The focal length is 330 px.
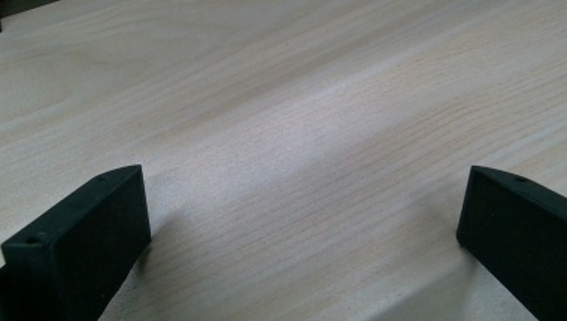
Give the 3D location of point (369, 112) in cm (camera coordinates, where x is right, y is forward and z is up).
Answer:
(4.6, 17.5, 2.6)

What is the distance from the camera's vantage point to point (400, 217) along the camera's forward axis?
5.77 inches

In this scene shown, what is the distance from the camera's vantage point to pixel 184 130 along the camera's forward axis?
168 millimetres

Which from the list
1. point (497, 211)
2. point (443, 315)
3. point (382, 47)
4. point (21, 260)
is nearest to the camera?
point (21, 260)

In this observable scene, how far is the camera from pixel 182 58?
19.2 cm

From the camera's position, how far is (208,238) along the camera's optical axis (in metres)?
0.141

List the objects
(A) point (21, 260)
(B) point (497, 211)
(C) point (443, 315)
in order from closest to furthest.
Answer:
1. (A) point (21, 260)
2. (B) point (497, 211)
3. (C) point (443, 315)

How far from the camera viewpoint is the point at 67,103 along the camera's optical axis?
0.581ft

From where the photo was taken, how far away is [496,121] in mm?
173

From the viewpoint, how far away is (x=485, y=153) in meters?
0.164

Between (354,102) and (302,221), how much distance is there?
0.243 feet

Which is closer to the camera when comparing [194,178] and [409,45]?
[194,178]

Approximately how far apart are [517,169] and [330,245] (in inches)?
3.93

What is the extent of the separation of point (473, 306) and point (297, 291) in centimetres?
6.9

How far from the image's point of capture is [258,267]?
13.5cm

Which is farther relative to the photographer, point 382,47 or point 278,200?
point 382,47

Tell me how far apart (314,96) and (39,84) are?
0.518 ft

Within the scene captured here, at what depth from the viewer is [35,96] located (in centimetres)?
17.7

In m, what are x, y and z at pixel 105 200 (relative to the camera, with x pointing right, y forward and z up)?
(-0.047, 0.084, -0.011)

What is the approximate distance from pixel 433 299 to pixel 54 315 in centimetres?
12.8

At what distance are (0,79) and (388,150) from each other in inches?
8.85

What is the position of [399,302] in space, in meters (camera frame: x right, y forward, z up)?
(0.046, 0.130, -0.056)

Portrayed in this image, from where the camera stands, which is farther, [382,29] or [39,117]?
[382,29]
